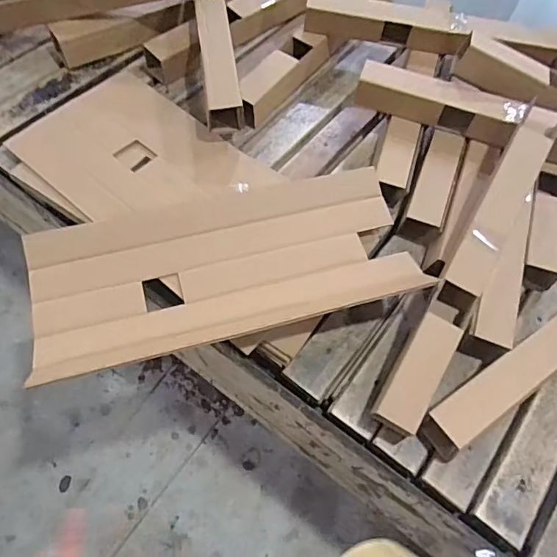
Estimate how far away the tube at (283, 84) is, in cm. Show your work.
Edges: (244, 118), (328, 38)
Actual span ≈ 27.4 cm
Apparent span = √((328 − 244)² + (118 − 38)²) = 116 px
Focal length ≈ 490 px
Distance = focal length × actual span ÷ apparent span = 490 × 27.4 ÷ 116 = 115.7 cm
